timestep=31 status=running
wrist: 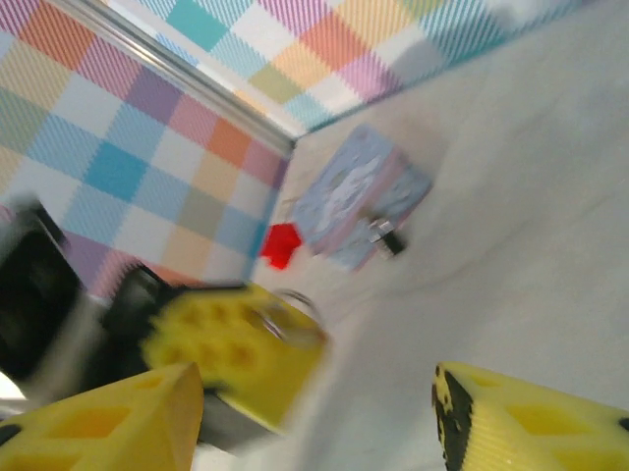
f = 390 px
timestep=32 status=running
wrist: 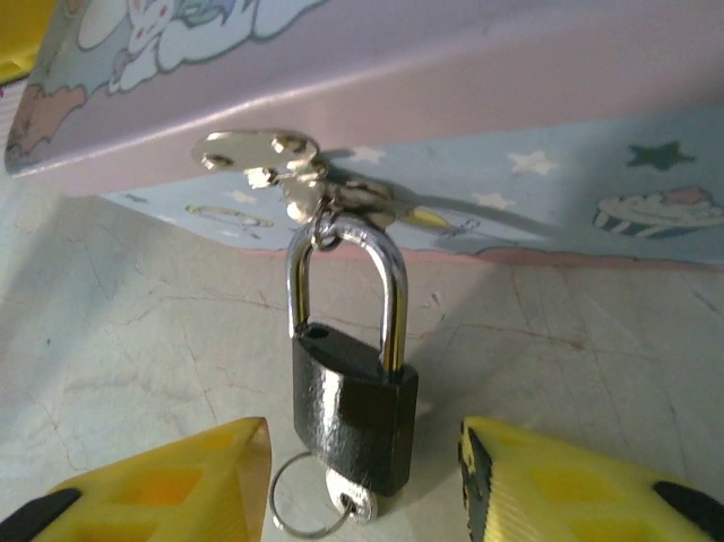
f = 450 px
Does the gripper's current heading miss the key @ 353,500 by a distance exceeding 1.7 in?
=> no
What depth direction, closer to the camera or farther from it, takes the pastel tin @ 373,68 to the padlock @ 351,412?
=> farther
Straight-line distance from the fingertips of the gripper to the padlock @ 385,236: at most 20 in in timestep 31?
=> yes
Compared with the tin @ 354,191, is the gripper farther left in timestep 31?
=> yes
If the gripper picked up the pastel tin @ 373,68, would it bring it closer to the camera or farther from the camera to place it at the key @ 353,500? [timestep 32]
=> farther
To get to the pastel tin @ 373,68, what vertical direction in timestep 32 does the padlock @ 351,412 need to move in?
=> up
